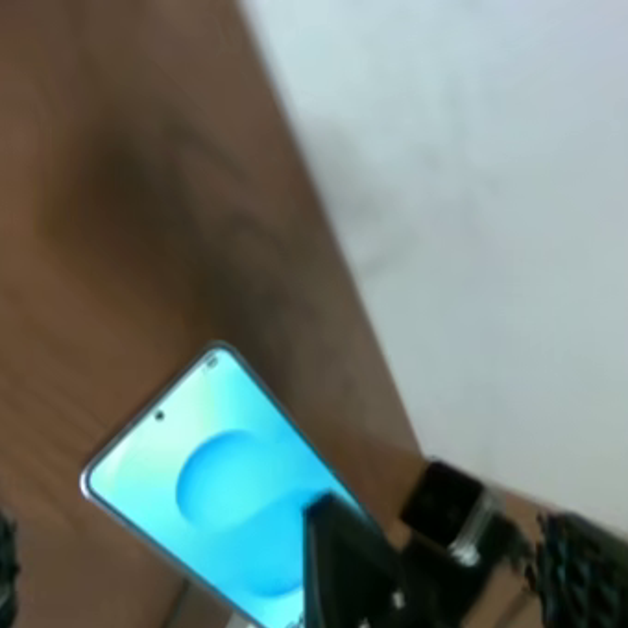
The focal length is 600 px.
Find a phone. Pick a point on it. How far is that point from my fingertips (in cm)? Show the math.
Where the fingertips would meet: pixel (268, 546), depth ≈ 9.5 cm
Phone: pixel (209, 473), depth ≈ 22.1 cm
Forward = object depth - fingertip depth = 22.1 - 9.5 = 12.6 cm
Right of the fingertips ≈ -2.3 cm
Down from the fingertips ≈ 1.8 cm
Distance = √(forward² + right² + down²) = √(12.6² + (-2.3)² + 1.8²) = 12.9 cm
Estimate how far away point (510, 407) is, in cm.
75.9
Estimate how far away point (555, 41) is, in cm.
33.0
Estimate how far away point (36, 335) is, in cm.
34.6
